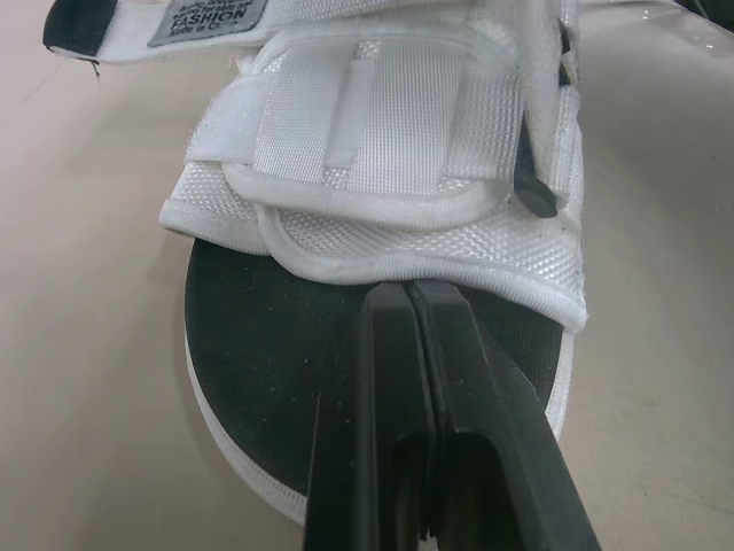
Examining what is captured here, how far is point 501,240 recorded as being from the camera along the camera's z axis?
0.090 metres

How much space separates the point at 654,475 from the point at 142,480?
3.94 inches

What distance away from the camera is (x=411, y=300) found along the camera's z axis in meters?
0.074

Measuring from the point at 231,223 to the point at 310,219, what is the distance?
2.1 cm

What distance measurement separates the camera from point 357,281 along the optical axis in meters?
0.100

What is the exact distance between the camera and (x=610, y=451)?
0.294ft

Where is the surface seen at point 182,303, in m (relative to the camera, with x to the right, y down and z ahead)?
(-0.045, 0.007, 0.110)

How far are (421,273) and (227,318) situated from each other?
0.157 feet

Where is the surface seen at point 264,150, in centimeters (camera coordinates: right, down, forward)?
(-2.3, -2.7, 9.9)

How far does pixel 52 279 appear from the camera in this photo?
5.06 inches

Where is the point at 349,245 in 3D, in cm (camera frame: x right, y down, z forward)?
(-0.5, -0.6, 10.0)

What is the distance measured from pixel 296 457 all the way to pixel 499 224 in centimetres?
6.1

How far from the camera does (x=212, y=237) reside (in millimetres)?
114

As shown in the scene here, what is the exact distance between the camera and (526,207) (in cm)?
9.0

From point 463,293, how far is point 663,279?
5.2 centimetres

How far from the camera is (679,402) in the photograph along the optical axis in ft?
0.311

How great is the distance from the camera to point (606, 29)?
0.212 m
